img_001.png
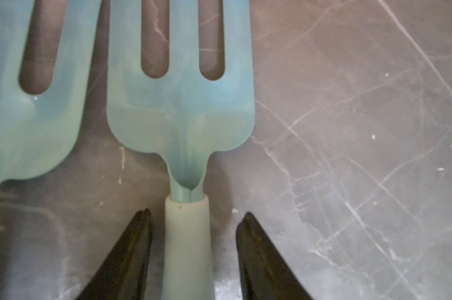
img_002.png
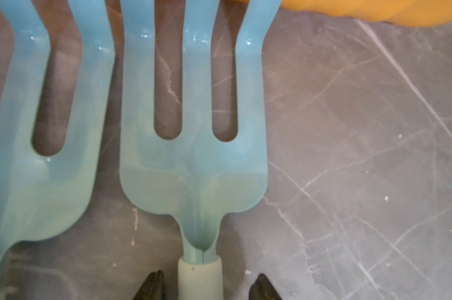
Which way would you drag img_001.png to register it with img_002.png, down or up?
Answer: Down.
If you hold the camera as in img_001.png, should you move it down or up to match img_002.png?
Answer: Up.
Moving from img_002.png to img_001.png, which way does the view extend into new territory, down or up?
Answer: Down.
